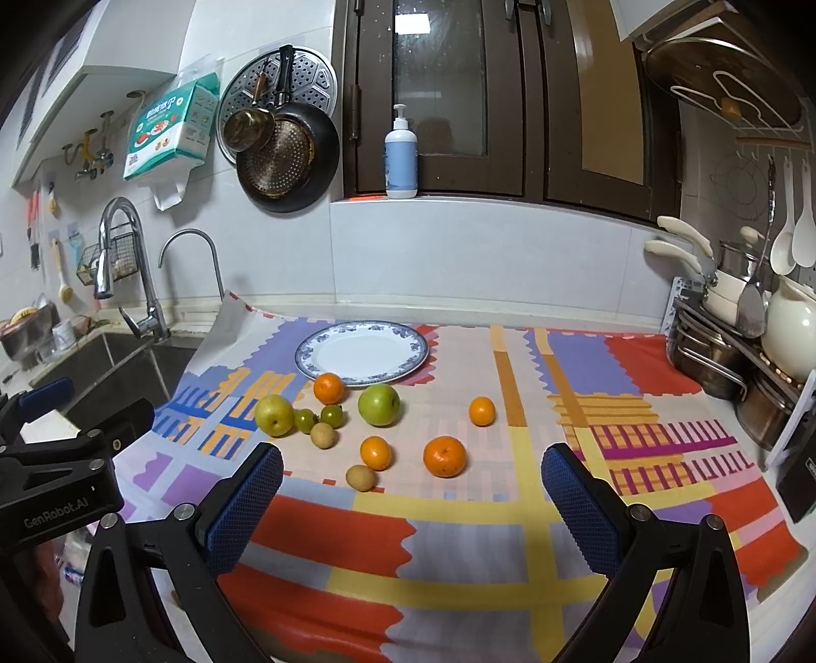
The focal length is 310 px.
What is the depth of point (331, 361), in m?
0.50
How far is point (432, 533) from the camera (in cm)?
23.7
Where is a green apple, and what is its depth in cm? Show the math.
Pixel: (378, 404)
Edges: (358, 405), (400, 405)
Size in pixels = 400 - 358 = 42 px
Real size: about 4.8 cm
Distance = focal length * real size / size in pixels = 310 * 4.8 / 42 = 35.4 cm
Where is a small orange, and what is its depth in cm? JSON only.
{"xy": [443, 457], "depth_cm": 28.3}
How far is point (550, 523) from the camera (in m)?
0.23
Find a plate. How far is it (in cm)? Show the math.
Pixel: (366, 353)
Edges: (295, 353), (427, 353)
Size in pixels = 427 - 295 = 132 px
Real size: about 21.8 cm
Distance = focal length * real size / size in pixels = 310 * 21.8 / 132 = 51.2 cm
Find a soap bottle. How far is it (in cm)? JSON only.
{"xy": [401, 144], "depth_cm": 46.6}
